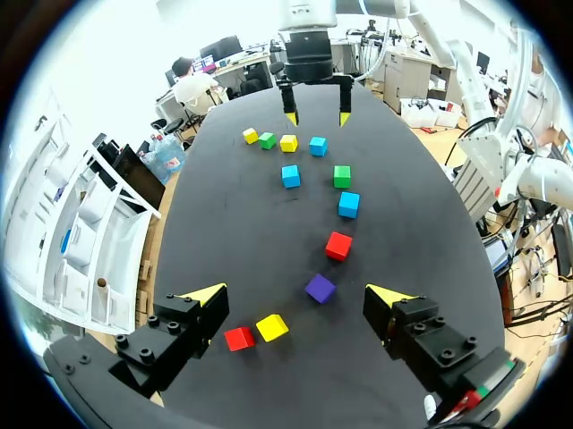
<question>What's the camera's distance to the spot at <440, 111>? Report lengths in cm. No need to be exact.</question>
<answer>134 cm.</answer>
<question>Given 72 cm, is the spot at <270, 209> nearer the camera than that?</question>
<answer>Yes.</answer>
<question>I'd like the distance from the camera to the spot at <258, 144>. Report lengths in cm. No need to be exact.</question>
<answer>47 cm.</answer>
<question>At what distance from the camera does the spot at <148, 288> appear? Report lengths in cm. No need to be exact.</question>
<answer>113 cm.</answer>
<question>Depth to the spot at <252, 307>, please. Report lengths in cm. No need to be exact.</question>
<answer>26 cm.</answer>
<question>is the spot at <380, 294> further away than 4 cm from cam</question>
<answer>Yes.</answer>
